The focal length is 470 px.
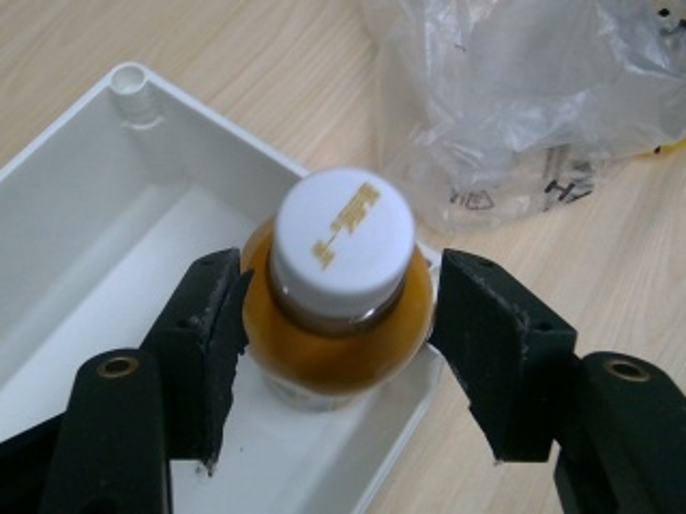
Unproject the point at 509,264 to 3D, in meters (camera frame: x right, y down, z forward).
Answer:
(0.096, 0.004, 0.281)

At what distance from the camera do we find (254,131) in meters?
0.300

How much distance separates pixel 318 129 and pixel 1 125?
0.211 m

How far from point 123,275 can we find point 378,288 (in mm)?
211

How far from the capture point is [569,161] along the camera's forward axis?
0.288 m

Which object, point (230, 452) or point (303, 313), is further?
point (230, 452)

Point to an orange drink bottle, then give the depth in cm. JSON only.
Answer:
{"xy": [339, 311], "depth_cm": 10.0}

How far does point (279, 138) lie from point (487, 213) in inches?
5.42

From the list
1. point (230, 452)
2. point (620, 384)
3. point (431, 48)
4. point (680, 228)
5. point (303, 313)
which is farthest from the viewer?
point (680, 228)

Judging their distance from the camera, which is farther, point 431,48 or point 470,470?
point 431,48

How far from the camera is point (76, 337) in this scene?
0.242 m

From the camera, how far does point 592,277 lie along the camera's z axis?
0.283m

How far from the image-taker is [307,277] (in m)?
0.092

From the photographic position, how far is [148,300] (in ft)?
0.829

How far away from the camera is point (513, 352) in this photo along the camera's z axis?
7.7 cm

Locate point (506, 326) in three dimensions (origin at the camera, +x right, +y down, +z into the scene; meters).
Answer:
(0.027, 0.011, 0.079)

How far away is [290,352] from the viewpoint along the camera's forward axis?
0.339ft

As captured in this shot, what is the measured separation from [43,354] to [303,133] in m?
0.201
